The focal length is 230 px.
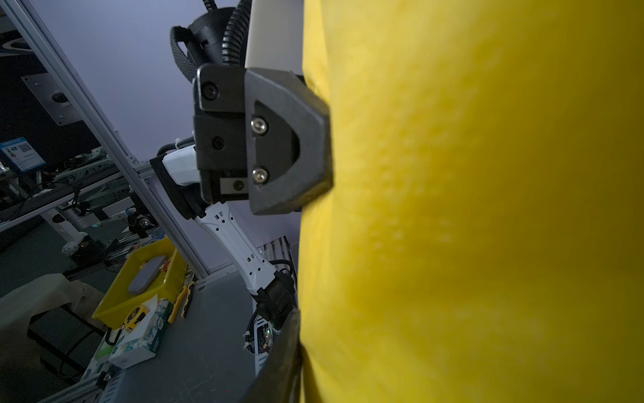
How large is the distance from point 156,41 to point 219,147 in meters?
0.617

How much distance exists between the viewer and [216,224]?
448 mm

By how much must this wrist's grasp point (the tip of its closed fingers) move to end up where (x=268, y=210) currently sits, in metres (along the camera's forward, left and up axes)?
(0.010, 0.025, 0.044)

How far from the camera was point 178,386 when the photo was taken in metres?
0.507

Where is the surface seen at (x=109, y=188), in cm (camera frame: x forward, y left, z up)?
(67.9, 65.1, 1.5)

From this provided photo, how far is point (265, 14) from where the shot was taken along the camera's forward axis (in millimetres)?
114

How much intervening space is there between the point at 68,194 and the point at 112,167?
11.6 cm

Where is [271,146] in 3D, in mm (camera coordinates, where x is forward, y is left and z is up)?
(105, 25, 21)

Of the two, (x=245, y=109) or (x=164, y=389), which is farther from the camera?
(x=164, y=389)

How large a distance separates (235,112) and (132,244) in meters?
1.278

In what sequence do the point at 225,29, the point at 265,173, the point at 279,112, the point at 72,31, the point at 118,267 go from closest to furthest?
the point at 279,112
the point at 265,173
the point at 225,29
the point at 72,31
the point at 118,267

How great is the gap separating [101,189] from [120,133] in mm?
201

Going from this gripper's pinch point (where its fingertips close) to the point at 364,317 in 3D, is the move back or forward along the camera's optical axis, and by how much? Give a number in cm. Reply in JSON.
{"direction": "back", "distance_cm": 4.3}

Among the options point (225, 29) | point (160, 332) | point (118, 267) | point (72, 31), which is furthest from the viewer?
point (118, 267)

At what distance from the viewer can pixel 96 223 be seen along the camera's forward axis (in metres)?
0.668

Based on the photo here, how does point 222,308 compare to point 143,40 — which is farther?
point 222,308

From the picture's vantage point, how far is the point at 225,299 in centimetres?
67.7

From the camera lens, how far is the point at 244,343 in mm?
552

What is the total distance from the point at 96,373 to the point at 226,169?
82.0 centimetres

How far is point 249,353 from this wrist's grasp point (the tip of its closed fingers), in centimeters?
55.8

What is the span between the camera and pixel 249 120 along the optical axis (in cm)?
10.6

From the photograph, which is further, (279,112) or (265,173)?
(265,173)

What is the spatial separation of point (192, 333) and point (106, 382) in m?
0.204

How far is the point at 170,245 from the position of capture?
0.879 meters

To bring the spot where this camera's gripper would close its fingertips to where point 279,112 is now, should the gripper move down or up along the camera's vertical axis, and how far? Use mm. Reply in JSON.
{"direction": "up", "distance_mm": 77}

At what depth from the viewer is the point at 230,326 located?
600mm

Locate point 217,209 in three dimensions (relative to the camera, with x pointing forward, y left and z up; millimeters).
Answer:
(454, 217, -29)
